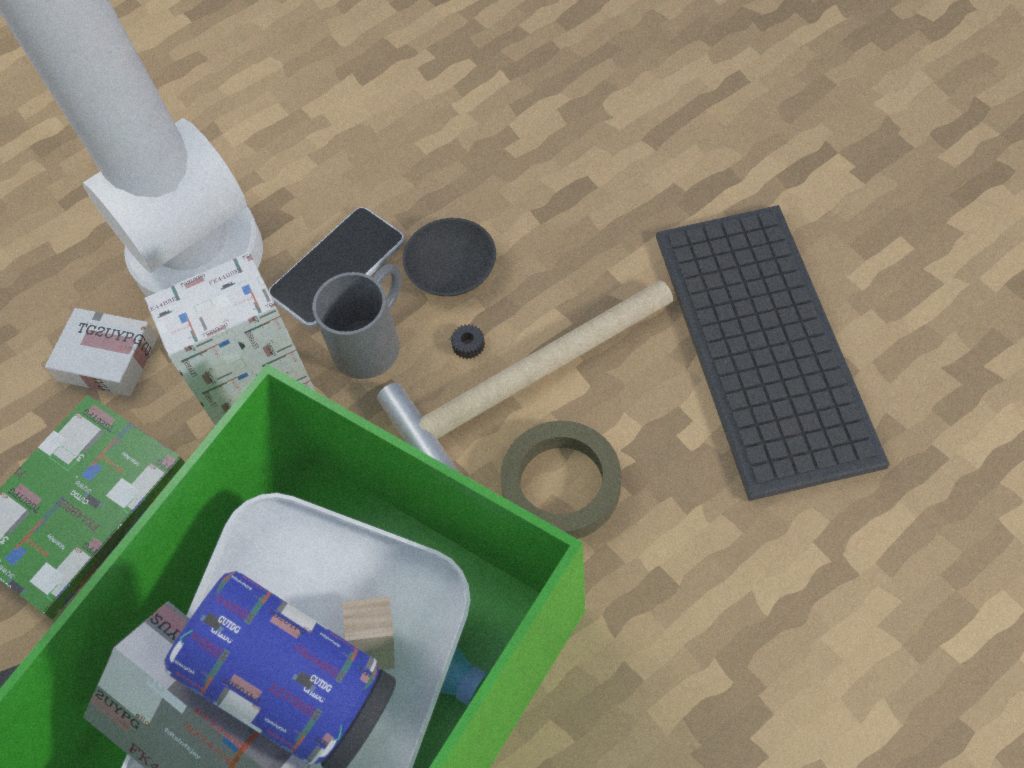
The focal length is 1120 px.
Camera-to-point at x=936, y=339 range?
A: 62.0 centimetres B: 107.8 centimetres
B

How far off is the hammer near x=514, y=375 from whoever took this picture?
A: 226.8 centimetres B: 484.7 centimetres C: 106.1 centimetres
C

the depth at the phone near x=335, y=256?
A: 116.3 centimetres B: 59.2 centimetres
A

